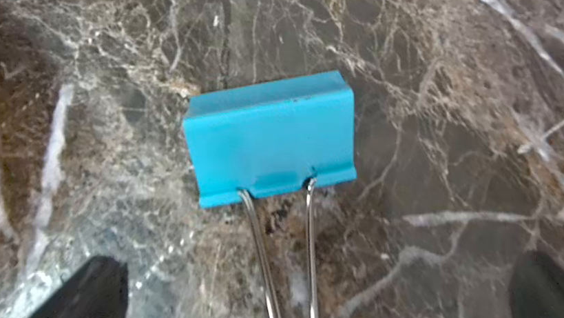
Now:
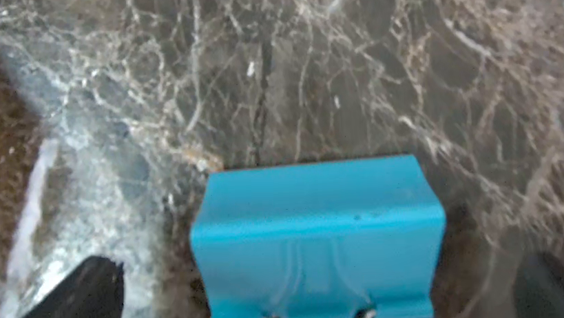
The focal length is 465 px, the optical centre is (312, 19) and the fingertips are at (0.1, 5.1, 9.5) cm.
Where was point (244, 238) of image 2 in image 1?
[218, 122]
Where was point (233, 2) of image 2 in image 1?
out of view
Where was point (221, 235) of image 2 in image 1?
[203, 123]
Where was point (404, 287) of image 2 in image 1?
[336, 160]
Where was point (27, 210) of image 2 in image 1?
[53, 137]
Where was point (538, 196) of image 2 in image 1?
[427, 92]
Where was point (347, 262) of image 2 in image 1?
[294, 142]
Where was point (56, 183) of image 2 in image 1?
[74, 116]
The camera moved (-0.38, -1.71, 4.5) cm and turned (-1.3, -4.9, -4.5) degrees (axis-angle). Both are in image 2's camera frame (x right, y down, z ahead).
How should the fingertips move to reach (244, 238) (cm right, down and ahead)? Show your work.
Same point in image 1: (218, 122)
Lens distortion: small
With the camera's turn undone = (218, 122) rotated by (1.3, 4.9, 4.5) degrees = (252, 104)
Parallax in y = 104 - 238 = -134 px
Pixels from centre = 104 - 19 = 85 px
Depth = (focal length * move down - pixels from centre * move ahead) / parallax = (465 * (-1.71) - 85 * 4.5) / (-134) = (-795.15 - 382.5) / (-134) = -1177.65 / (-134) = 8.8 cm
Right of the camera: about -1.3 cm
Down from the camera: about 3.9 cm
From the fingertips = (right, down, depth) - fingertips = (-1.3, 3.9, 8.8) - (0.1, 5.1, 9.5) = (-1.4, -1.2, -0.7) cm
If I closed now, would that point be between the fingertips? maybe
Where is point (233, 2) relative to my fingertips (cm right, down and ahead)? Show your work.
Same point in image 1: out of view, so can't triangulate
Depth: about 12.2 cm
Right of the camera = (x - centre x) * depth / focal length = (233 - 312) * 12.2 / 465 = -2.1 cm
Down from the camera = (y - centre y) * depth / focal length = (2 - 19) * 12.2 / 465 = -0.4 cm
From the fingertips = (right, down, depth) - fingertips = (-2.1, -0.4, 12.2) - (0.1, 5.1, 9.5) = (-2.2, -5.5, 2.7) cm
If I closed now, would that point be between the fingertips? no
